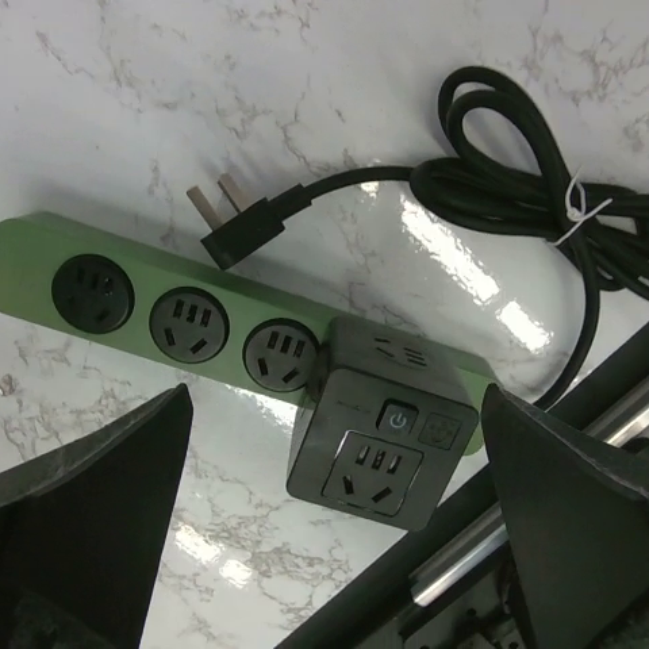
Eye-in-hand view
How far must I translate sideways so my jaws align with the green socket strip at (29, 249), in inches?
left 5.3
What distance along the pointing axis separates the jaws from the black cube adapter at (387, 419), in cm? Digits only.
1.7
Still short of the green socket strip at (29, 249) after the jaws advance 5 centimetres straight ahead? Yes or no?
yes
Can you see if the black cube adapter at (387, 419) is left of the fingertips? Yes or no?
no
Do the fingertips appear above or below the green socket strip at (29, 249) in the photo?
below
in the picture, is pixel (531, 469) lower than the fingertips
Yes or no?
yes
